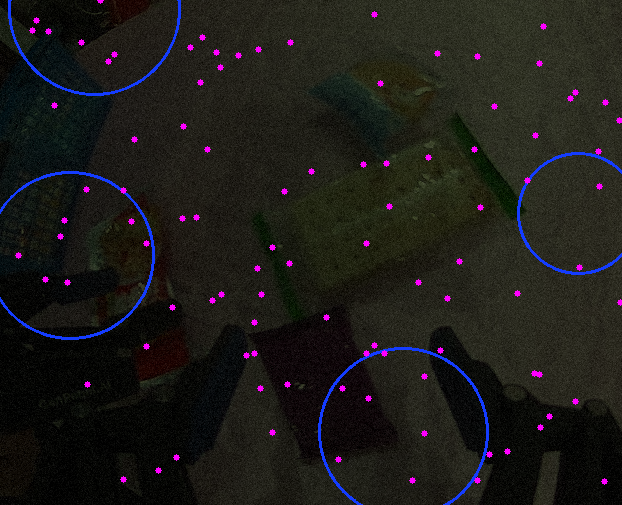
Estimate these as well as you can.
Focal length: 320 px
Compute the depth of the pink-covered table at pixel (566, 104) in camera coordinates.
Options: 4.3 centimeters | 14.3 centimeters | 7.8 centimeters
14.3 centimeters
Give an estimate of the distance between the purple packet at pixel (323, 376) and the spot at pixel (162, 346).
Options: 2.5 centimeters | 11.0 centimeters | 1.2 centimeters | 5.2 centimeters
11.0 centimeters
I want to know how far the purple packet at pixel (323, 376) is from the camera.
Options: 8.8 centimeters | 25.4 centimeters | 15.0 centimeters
15.0 centimeters
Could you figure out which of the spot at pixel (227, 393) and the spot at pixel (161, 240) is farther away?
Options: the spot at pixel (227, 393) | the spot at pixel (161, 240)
the spot at pixel (161, 240)
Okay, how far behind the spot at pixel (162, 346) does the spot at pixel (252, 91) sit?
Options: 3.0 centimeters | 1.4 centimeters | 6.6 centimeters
3.0 centimeters
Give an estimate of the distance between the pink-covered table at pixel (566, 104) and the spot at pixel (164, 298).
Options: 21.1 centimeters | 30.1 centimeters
30.1 centimeters
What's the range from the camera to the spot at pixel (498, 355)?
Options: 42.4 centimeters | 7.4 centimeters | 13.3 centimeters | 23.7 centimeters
13.3 centimeters
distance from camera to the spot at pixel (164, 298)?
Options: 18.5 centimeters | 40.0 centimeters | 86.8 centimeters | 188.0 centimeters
18.5 centimeters
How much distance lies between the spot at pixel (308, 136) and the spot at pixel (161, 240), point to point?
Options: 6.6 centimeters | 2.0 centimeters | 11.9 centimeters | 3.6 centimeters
11.9 centimeters
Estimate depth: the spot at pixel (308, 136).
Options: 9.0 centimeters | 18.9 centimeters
18.9 centimeters
